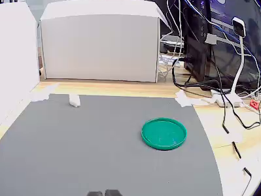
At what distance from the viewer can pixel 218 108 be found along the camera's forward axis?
0.41 metres

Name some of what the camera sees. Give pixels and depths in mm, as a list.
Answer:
- green lid (164, 134): 320 mm
- white terminal (75, 100): 403 mm

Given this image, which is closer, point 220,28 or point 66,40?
point 220,28

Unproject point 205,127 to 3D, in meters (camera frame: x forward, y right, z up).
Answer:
(0.340, 0.161, -0.062)

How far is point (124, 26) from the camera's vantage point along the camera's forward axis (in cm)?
46.1

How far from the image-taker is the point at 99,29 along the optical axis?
1.525 feet

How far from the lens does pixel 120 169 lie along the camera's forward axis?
248mm

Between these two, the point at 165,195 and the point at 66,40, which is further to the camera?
the point at 66,40

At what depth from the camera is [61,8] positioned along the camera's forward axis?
460 mm

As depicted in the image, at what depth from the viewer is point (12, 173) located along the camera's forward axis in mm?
203

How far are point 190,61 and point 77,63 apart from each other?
0.38m

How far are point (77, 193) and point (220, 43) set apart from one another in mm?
510

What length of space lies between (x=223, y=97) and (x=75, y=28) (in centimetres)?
45.7

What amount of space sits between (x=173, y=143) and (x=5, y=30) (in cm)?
41.5

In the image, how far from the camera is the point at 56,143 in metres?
0.29

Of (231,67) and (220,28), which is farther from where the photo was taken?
(231,67)

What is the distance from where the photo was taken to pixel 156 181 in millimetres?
226

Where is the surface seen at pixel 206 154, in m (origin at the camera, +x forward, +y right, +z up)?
(0.269, 0.140, -0.098)
